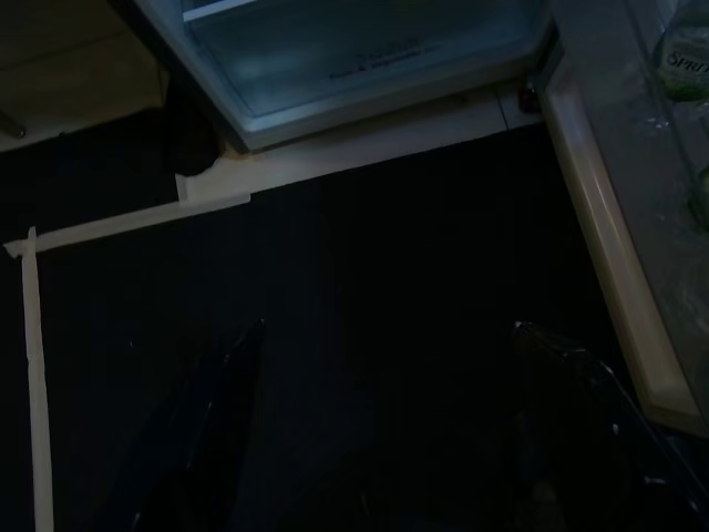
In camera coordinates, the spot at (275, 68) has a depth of 59.4 cm.
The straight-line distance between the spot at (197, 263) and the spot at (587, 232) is 57.1 cm.
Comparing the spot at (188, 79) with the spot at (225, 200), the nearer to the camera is the spot at (188, 79).
